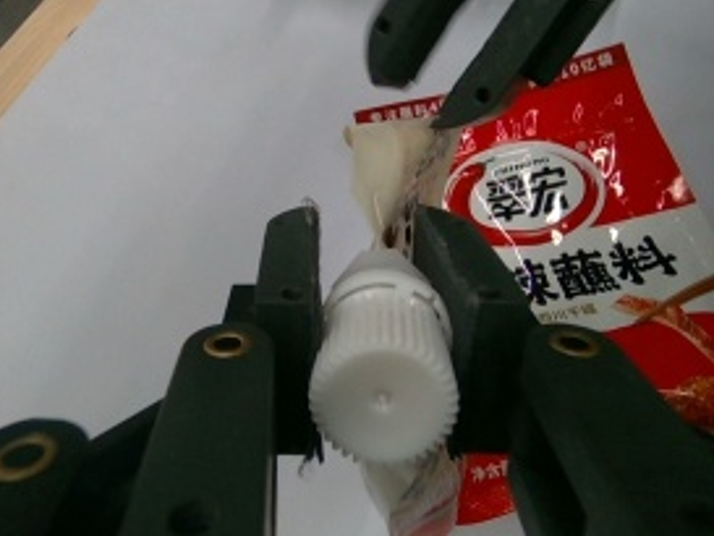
**Question:** Not the length, the width: how wide is the white cap, in mm?
**Answer:** 17

**Question:** depth from camera for the white cap
(Unit: mm)
**Answer:** 74

